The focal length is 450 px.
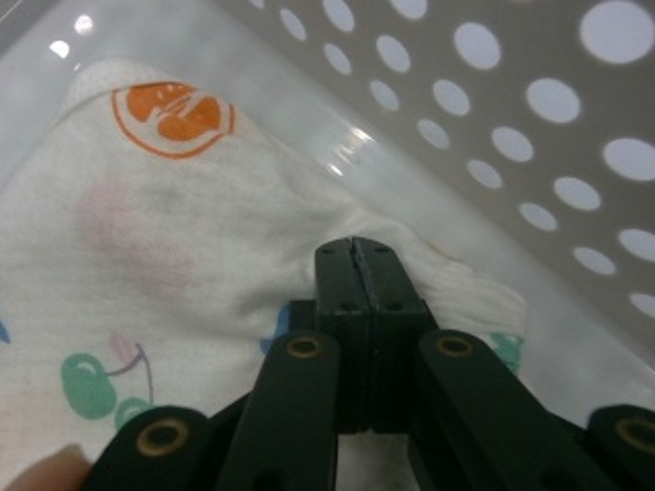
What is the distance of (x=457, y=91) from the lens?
86 millimetres

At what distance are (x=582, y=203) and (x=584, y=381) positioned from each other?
5.5 centimetres

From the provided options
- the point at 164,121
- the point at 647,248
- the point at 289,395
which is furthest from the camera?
the point at 164,121

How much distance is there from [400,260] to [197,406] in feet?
0.177

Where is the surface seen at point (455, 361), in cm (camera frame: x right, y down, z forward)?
(2.0, 1.8, 6.9)

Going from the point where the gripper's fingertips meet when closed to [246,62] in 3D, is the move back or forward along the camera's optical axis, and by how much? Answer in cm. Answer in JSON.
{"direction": "forward", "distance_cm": 2.1}

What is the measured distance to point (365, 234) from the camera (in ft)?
0.328

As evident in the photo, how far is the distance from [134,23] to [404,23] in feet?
0.330

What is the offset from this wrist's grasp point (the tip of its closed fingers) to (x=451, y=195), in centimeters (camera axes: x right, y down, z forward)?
(2.7, -2.1, 0.8)

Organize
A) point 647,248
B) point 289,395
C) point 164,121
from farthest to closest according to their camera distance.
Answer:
point 164,121 → point 647,248 → point 289,395

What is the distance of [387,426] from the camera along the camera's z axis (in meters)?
0.084

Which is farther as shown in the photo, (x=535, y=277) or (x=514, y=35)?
(x=535, y=277)

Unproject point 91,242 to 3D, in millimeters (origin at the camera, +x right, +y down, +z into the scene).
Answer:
(-54, -1, 100)

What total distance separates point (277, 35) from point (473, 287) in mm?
85

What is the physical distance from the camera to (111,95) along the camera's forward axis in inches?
4.11

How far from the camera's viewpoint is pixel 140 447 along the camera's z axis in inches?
2.17

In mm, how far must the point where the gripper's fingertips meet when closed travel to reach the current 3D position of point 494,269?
39

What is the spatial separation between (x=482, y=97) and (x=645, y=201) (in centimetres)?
3.2

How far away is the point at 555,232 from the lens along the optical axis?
99 millimetres

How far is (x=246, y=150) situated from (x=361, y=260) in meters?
0.037

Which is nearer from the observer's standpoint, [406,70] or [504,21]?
[504,21]

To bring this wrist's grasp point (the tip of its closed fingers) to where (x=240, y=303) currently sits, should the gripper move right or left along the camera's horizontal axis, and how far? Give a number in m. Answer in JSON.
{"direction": "left", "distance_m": 0.026}

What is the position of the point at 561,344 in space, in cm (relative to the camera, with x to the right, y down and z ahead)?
(6.1, 2.6, 11.6)

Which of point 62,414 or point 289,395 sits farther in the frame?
point 62,414

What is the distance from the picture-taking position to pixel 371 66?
0.100 meters

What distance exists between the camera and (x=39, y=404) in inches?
3.79

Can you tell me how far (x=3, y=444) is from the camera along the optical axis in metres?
0.095
